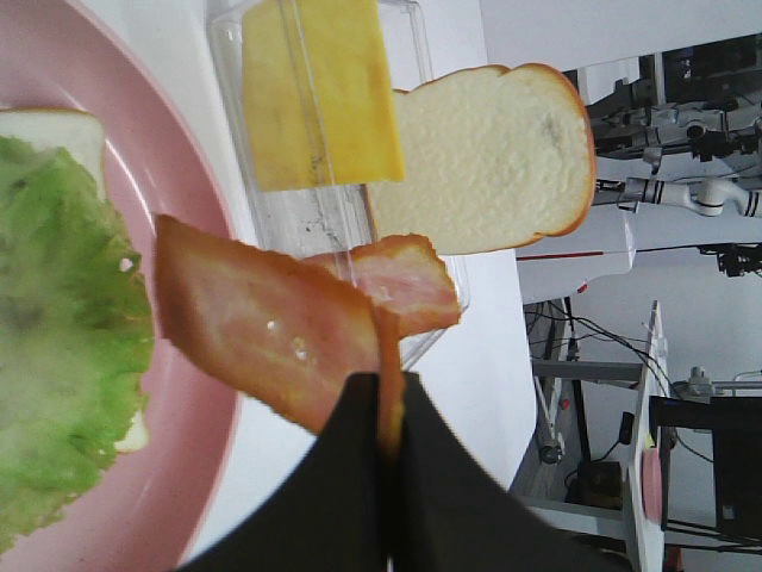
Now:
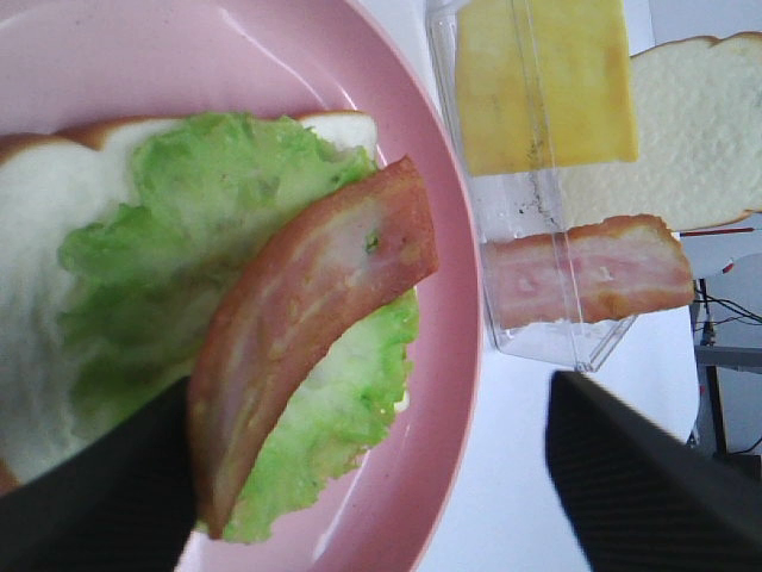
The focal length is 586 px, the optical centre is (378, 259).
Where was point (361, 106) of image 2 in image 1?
[93, 108]
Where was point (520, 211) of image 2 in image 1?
[307, 229]
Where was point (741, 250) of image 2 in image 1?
[593, 272]
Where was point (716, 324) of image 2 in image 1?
[578, 341]
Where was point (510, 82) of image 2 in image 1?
[289, 96]
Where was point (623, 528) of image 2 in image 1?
on the gripper
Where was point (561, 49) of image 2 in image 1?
[331, 64]
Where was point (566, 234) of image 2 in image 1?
[348, 253]
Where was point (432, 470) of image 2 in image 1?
[179, 512]
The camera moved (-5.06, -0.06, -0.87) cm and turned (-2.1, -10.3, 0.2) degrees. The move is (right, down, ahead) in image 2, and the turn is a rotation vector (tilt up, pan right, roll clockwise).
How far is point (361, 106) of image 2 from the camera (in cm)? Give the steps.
Same point in image 1: (93, 108)
Lens distortion: small
Corrected for the turn = (93, 108) rotated by (2.1, 10.3, -0.2) degrees = (211, 97)
Shift in x = 211 - 361 = -150 px
Pixels from centre = 211 - 378 = -167 px
Depth = (focal length * move right - pixels from centre * move ahead) / shift = (586 * (-5.06) - (-167) * (-0.87)) / (-150) = (-2965.16 - 145.29) / (-150) = -3110.45 / (-150) = 20.7 cm
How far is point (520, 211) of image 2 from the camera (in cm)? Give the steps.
Same point in image 1: (307, 229)
Lens distortion: small
Corrected for the turn = (307, 229) rotated by (2.1, 10.3, -0.2) degrees = (413, 208)
Shift in x = 413 - 520 = -107 px
Pixels from centre = 413 - 378 = 35 px
Depth = (focal length * move right - pixels from centre * move ahead) / shift = (586 * (-5.06) - 35 * (-0.87)) / (-107) = (-2965.16 - (-30.45)) / (-107) = -2934.71 / (-107) = 27.4 cm
